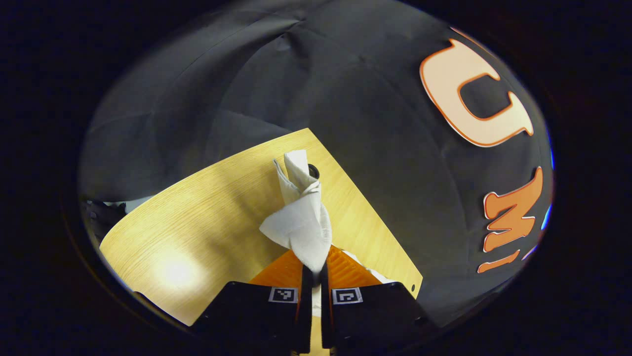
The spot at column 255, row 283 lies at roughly 7 cm from the camera.
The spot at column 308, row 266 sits 9 cm from the camera.
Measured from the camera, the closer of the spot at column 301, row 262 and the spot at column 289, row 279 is the spot at column 289, row 279.
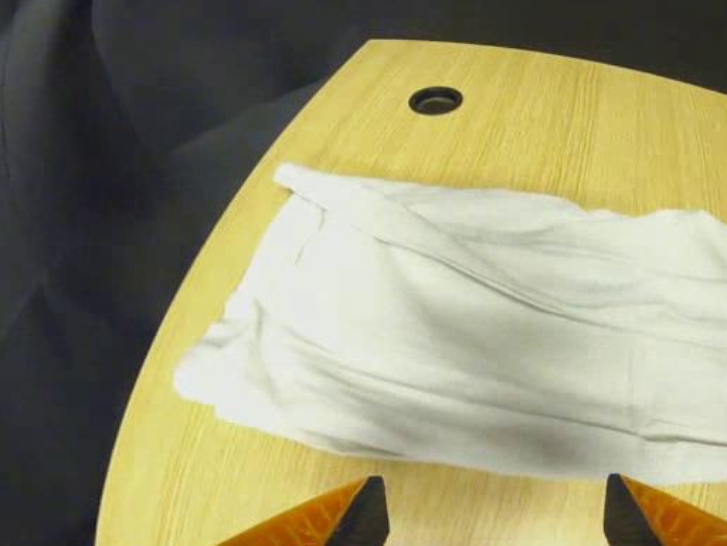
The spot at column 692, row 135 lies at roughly 24 cm from the camera.
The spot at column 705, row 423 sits 14 cm from the camera.
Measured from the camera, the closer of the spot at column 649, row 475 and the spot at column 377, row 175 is the spot at column 649, row 475.
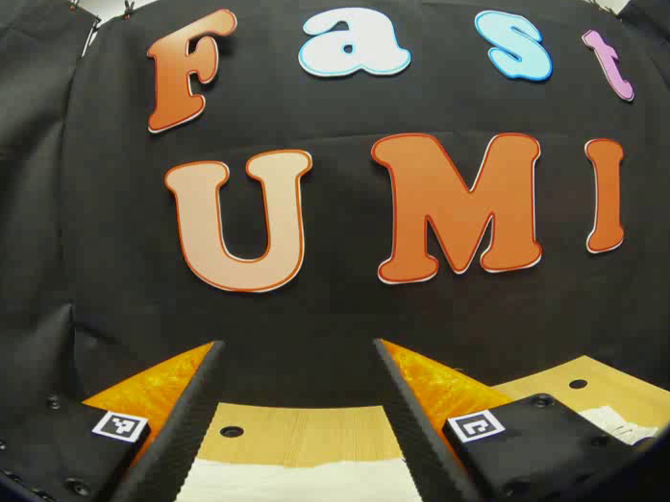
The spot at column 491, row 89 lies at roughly 45 cm from the camera.
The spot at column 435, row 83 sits 47 cm from the camera.
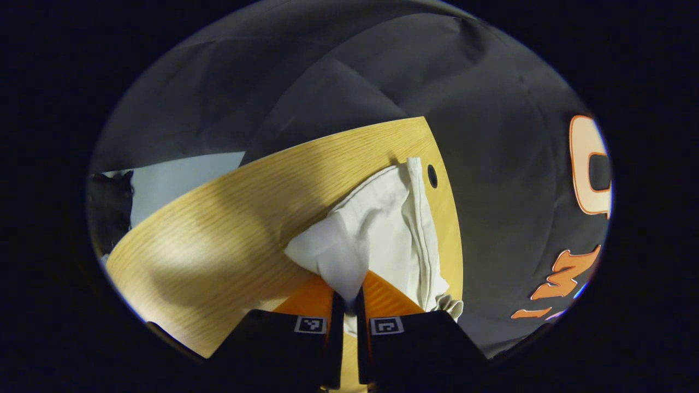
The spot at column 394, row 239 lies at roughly 19 cm from the camera.
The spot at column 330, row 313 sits 7 cm from the camera.
